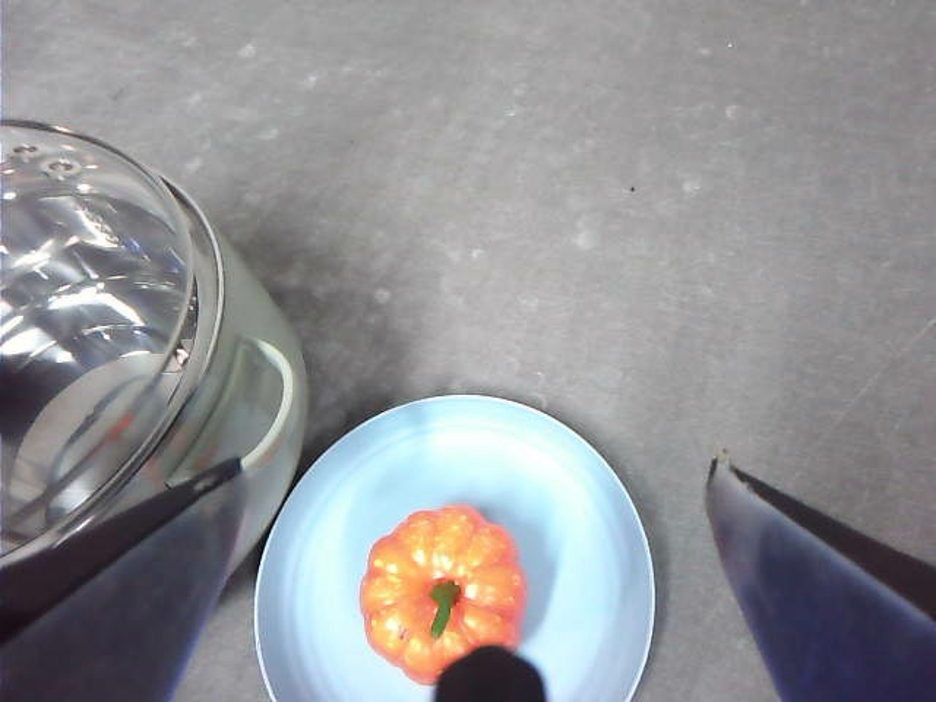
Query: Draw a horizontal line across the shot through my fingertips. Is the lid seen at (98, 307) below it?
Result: no
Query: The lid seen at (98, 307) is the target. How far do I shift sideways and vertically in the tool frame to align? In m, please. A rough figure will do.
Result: 0.23 left, 0.05 down
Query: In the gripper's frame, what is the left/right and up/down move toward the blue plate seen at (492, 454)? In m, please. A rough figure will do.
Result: 0.01 right, 0.12 down
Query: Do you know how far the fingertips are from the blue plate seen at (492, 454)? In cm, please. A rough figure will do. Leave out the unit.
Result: 25
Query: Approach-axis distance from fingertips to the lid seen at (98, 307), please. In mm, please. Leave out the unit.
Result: 271
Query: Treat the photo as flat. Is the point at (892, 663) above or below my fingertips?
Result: below
